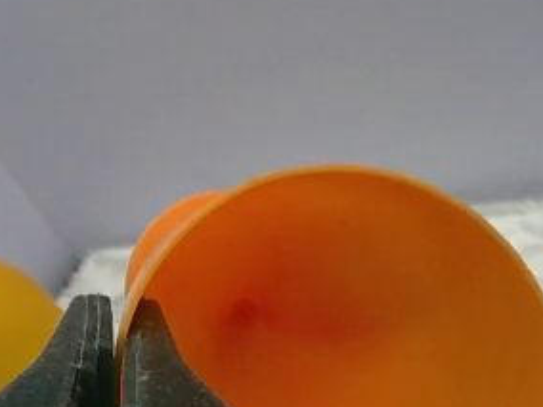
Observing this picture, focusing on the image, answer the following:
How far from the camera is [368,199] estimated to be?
0.556 ft

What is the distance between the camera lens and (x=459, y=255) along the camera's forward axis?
0.172m

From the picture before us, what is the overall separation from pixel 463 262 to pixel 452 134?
22.03 inches

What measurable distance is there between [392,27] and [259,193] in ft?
1.712

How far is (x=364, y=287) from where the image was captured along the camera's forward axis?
0.619 feet

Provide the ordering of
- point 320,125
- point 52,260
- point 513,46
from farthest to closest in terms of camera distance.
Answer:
point 52,260, point 320,125, point 513,46

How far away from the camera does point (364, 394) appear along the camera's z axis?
19.0 cm

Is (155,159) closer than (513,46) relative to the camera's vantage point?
No

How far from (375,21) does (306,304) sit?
500 millimetres

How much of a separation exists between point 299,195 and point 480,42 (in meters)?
0.515

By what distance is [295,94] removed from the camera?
0.739 m

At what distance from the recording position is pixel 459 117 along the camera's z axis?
0.698 m

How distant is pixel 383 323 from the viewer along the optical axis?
7.48 inches

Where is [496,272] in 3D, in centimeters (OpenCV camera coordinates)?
(4.7, 1.5, 16.7)

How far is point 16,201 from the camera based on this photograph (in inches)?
39.19

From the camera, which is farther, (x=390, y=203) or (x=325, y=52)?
(x=325, y=52)

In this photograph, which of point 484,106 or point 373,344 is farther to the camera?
point 484,106

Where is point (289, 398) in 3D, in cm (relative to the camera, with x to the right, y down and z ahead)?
(0.4, 5.0, 19.5)

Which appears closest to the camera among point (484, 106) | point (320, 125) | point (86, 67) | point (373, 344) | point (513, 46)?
point (373, 344)

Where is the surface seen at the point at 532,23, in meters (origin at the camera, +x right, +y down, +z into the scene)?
(0.198, -0.138, 0.616)

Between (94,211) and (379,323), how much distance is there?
0.836 metres

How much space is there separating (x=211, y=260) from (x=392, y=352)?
0.050 m

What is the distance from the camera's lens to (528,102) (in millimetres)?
665
